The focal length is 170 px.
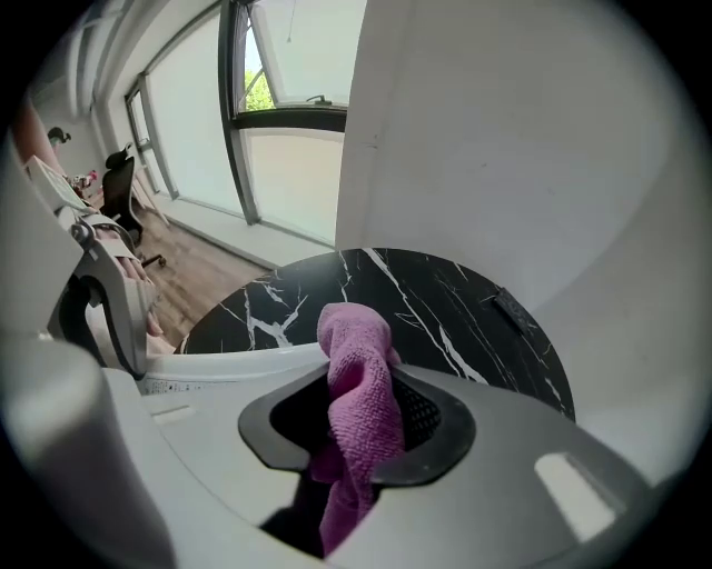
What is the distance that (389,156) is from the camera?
0.419m

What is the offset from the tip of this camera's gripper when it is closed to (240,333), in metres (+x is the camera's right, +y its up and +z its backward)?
(-0.158, -0.021, -0.096)

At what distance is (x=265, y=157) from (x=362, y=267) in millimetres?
1111

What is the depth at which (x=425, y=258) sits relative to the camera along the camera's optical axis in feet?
1.160

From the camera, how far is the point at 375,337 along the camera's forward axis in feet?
0.321

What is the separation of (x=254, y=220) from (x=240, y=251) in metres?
0.302

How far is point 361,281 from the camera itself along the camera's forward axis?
29.0cm

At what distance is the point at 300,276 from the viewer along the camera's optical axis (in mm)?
279

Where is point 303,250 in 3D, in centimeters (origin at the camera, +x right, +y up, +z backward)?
(-40.0, 22.5, -117.6)

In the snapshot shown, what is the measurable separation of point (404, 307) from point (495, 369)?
199 mm

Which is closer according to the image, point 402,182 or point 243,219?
point 402,182

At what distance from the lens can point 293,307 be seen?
0.793 feet

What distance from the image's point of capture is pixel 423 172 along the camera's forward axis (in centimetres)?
42.4

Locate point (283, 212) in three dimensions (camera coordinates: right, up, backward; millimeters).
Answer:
(-570, 523, -1161)

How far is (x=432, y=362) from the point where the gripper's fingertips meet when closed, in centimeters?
17.5

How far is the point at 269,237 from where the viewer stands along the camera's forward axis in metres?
1.216

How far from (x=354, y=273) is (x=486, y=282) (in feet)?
1.035

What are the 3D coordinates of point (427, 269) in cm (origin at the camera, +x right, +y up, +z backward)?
(14.5, 2.5, -33.4)

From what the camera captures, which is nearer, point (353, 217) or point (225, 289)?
point (353, 217)

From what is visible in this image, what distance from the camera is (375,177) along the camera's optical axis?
478 mm

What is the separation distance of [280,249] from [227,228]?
2.099 ft

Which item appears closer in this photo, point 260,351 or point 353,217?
point 260,351

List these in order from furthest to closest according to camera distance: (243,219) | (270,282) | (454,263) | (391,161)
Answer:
(243,219)
(391,161)
(454,263)
(270,282)

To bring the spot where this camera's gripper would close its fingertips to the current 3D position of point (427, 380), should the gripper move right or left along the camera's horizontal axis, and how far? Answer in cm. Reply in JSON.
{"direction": "right", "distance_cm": 4.1}

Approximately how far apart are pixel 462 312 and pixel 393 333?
0.487ft

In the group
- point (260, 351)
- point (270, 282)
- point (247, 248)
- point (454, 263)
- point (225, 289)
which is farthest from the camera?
point (247, 248)

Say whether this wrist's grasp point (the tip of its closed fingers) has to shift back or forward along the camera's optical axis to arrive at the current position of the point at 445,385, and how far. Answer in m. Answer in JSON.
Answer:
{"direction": "back", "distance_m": 0.042}
